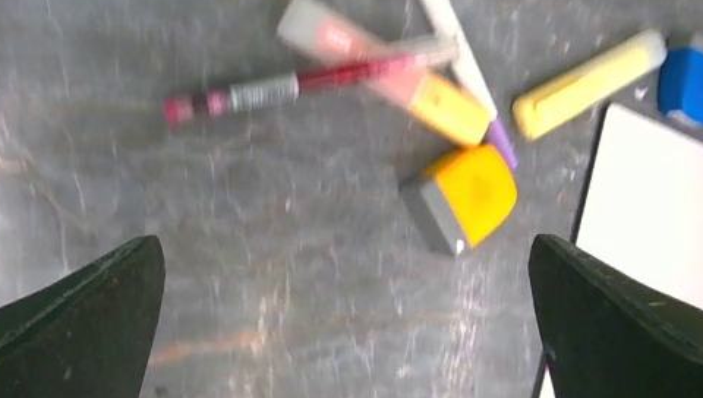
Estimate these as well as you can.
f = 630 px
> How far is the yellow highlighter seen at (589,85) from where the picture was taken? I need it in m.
~0.356 metres
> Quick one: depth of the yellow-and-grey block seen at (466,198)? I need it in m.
~0.316 metres
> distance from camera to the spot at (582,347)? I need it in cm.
~11.6 centimetres
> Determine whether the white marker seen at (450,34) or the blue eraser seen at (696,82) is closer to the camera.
the white marker
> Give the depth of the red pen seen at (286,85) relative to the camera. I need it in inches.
~11.0 inches
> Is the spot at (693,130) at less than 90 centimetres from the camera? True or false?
true
